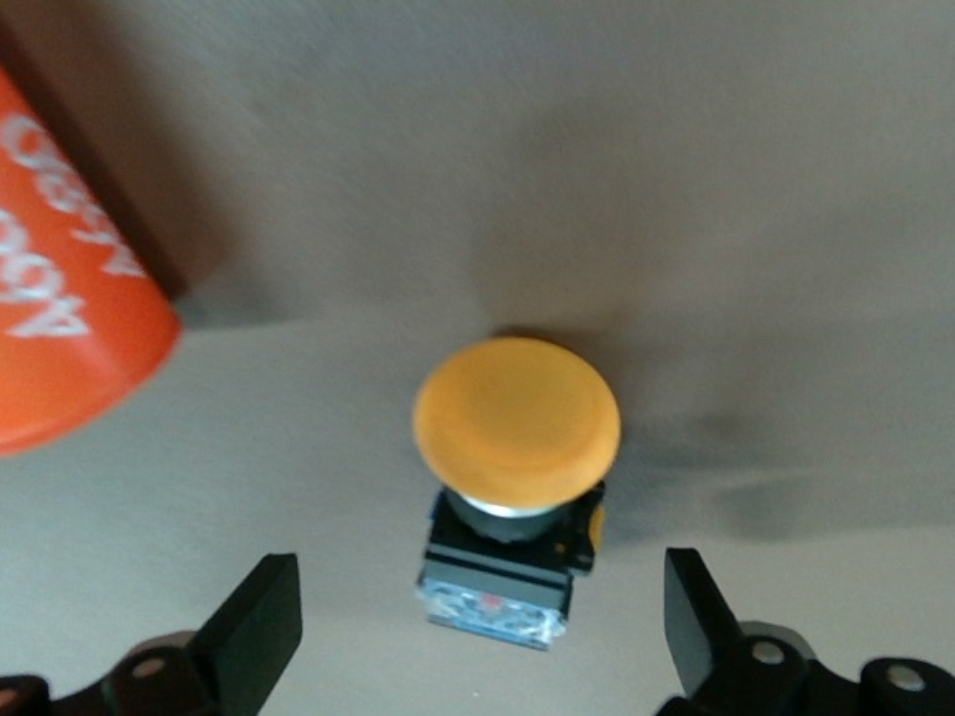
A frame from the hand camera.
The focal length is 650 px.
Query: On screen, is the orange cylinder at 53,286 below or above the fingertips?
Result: In the photo, the orange cylinder at 53,286 is above the fingertips.
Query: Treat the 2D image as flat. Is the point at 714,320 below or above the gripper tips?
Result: The point at 714,320 appears above the gripper tips in the 2D image.
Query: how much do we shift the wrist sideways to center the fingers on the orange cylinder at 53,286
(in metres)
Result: 0.073 metres left or so.
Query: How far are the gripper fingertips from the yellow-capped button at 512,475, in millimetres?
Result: The yellow-capped button at 512,475 is 64 millimetres away.
